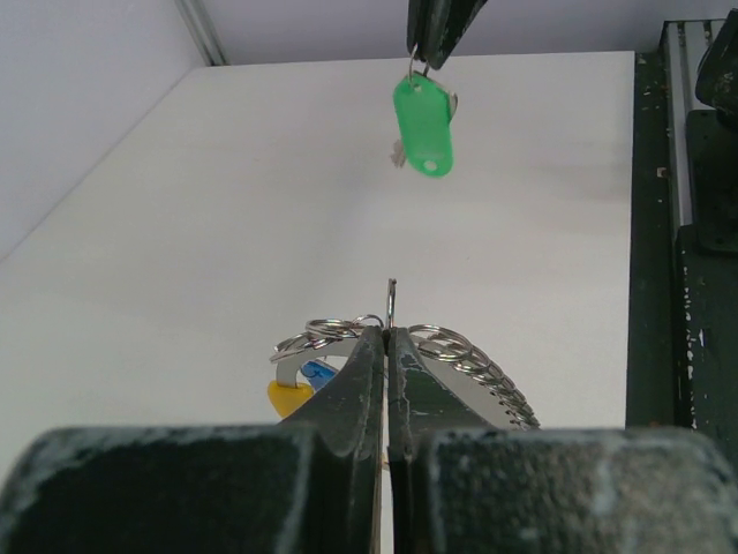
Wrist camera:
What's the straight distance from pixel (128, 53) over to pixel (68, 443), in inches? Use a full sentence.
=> From pixel (128, 53) to pixel (68, 443) it is 34.3 in.
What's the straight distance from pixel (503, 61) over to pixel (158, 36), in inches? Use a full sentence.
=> From pixel (503, 61) to pixel (158, 36) it is 21.4 in.
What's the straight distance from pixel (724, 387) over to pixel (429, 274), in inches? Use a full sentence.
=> From pixel (724, 387) to pixel (429, 274) it is 9.5 in.
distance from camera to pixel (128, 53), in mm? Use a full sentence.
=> In this image, the depth of pixel (128, 53) is roughly 760 mm.
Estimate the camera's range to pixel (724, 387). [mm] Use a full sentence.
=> The depth of pixel (724, 387) is 325 mm.
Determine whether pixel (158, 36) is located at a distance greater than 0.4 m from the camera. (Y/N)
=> Y
